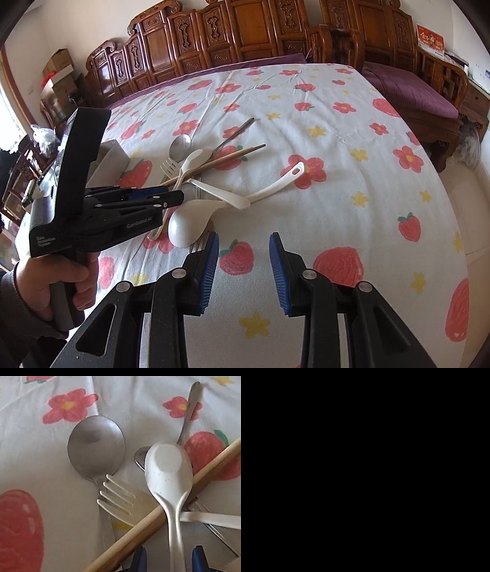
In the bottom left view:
[request] From where this photo was taken, how far away is the white spoon located at x=176, y=510 (mm)? A rough figure will do. Digits only.
[reply] 124
[request] How much greater is the camera distance to the surface at x=236, y=405 than to the surface at x=92, y=538 (mm)? A rough figure will do. Digits only.
[reply] 62
[request] How long would a straight line from the chopsticks located at x=155, y=514 to the surface at x=173, y=561 be (mm)? A rough figure will do. Digits only.
[reply] 30
[request] Which is at less depth: the chopsticks located at x=155, y=514 or the surface at x=231, y=425?
[reply] chopsticks located at x=155, y=514
[request] Checking: how far is the surface at x=231, y=545 from my camera right now (mm)? A rough figure will do. Digits only.
[reply] 121
